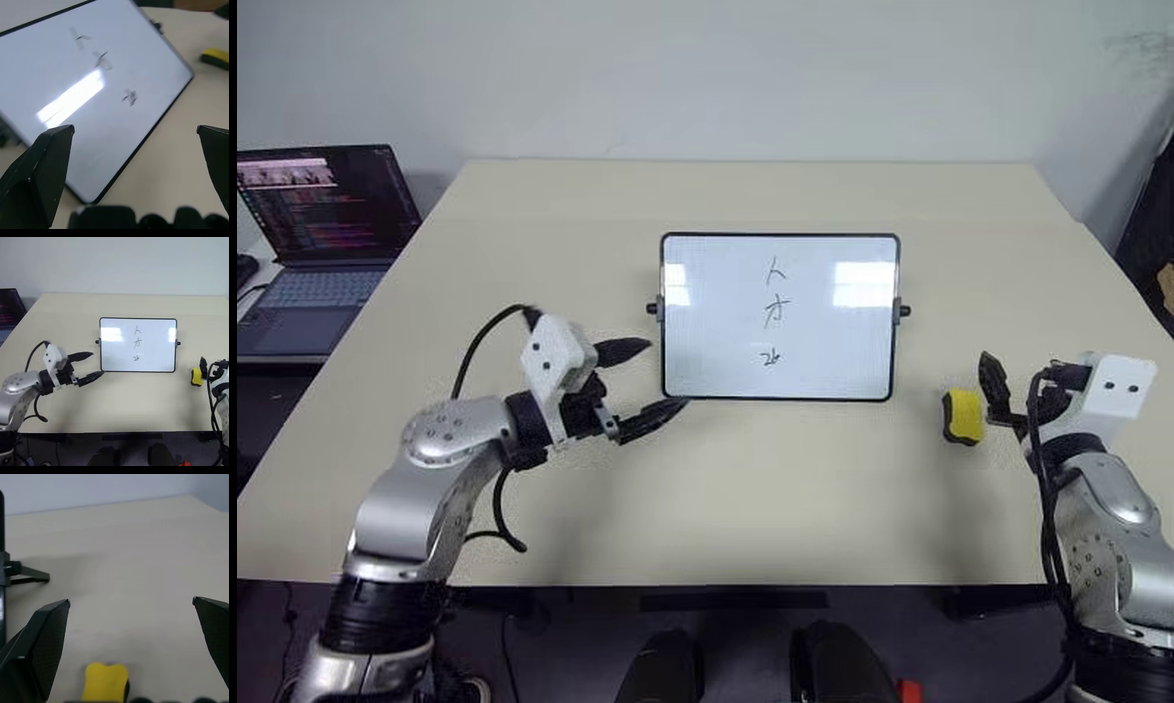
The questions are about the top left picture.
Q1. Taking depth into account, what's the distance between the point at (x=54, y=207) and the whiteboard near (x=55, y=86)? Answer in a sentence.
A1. The distance from the point at (x=54, y=207) to the whiteboard near (x=55, y=86) is 149 mm.

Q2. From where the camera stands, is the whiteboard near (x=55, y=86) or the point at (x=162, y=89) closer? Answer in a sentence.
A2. When the whiteboard near (x=55, y=86) and the point at (x=162, y=89) are compared by distance to the camera, the closer is the whiteboard near (x=55, y=86).

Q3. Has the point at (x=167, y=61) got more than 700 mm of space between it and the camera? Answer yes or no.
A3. No.

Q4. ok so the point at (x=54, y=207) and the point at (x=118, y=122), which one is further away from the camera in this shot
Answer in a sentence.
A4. Between the point at (x=54, y=207) and the point at (x=118, y=122), the one lying at greater depth is the point at (x=118, y=122).

